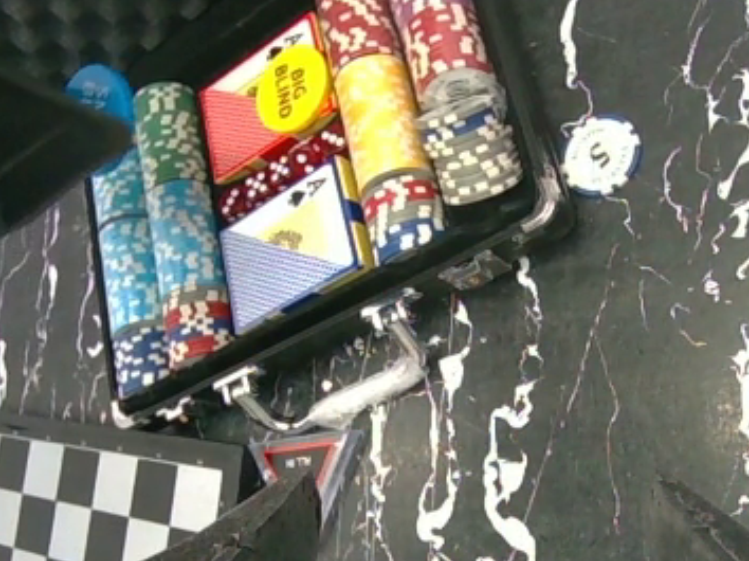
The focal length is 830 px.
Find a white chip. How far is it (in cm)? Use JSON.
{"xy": [604, 142], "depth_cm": 39.2}
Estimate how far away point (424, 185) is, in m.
0.40
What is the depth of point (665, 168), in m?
0.38
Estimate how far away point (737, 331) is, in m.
0.35
